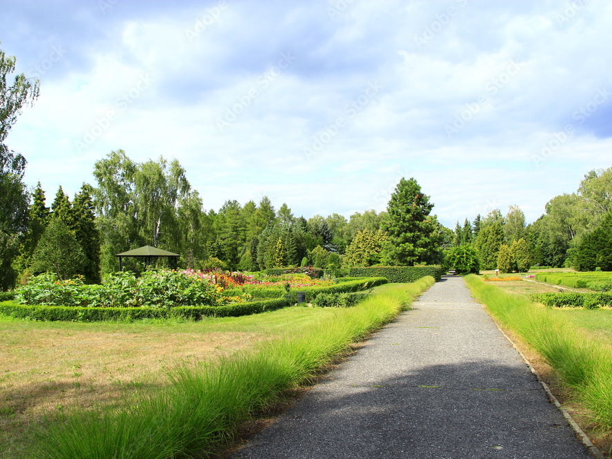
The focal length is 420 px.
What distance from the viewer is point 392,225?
38.0 meters

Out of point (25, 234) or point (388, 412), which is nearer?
point (388, 412)

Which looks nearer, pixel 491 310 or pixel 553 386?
pixel 553 386

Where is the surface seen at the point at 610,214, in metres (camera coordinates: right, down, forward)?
(22.70, -1.13, 32.05)

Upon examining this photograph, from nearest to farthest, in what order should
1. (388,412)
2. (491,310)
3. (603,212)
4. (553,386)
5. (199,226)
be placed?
(388,412)
(553,386)
(491,310)
(199,226)
(603,212)

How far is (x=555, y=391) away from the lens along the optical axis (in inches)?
185

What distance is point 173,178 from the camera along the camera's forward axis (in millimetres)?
30324

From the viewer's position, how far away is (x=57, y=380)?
4891 millimetres

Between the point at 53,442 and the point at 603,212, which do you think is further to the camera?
the point at 603,212

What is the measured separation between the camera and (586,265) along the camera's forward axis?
3135 centimetres

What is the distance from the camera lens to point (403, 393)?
454 cm

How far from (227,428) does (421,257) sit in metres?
36.1

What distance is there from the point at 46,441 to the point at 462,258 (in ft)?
147

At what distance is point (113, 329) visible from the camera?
9059 millimetres

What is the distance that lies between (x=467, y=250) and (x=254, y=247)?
25.8 m

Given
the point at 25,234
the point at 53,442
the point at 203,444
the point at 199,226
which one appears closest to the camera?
the point at 53,442

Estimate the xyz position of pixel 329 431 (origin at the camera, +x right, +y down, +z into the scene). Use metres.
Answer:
(0.19, 1.67, 3.50)

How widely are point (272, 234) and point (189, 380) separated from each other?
47171mm

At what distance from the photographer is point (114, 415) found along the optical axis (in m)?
2.82

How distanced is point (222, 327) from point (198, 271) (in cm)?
474

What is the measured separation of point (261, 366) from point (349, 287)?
47.6ft

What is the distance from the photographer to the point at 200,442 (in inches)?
118

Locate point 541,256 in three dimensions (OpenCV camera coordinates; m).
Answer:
(29.94, 3.42, 54.54)
